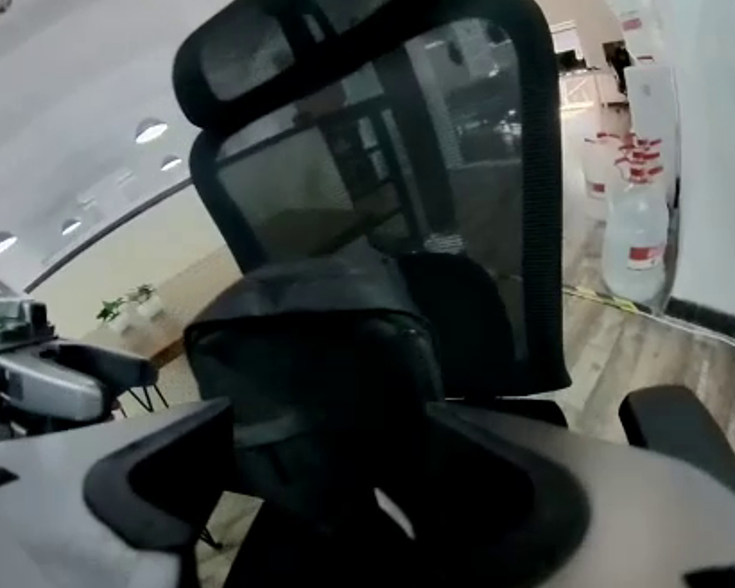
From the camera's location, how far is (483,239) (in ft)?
1.05

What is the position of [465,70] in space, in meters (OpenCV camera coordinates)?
(0.117, -0.240, 0.237)

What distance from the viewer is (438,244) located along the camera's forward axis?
0.34m

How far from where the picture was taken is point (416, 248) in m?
0.35

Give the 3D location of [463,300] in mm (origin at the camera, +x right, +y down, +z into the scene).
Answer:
(128, 10, 360)

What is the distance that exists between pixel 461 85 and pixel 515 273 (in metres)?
0.23

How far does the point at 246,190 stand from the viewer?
36.8cm

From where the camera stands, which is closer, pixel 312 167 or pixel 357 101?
pixel 357 101

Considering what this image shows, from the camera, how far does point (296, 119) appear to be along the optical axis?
307 millimetres

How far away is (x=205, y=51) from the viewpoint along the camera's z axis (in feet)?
0.77

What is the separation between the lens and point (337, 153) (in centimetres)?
32.0

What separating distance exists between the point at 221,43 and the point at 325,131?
191mm

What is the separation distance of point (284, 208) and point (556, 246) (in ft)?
1.17

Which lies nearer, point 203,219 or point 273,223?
point 273,223

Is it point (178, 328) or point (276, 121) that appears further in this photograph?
point (178, 328)

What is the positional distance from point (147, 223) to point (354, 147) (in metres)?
0.87

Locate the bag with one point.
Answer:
(318,354)

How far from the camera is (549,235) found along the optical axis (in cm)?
27.7
